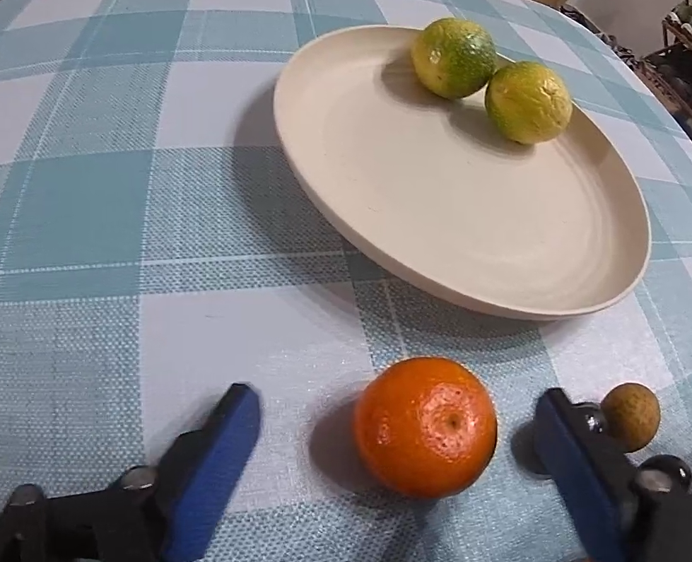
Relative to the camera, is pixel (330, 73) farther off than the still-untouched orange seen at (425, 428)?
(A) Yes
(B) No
(A)
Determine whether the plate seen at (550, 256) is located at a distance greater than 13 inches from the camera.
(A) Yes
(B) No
(B)
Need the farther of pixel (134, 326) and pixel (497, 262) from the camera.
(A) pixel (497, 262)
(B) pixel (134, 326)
(A)
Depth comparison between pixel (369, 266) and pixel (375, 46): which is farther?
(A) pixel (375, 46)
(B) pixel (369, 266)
(A)
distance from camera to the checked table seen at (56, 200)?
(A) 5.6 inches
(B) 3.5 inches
(A)
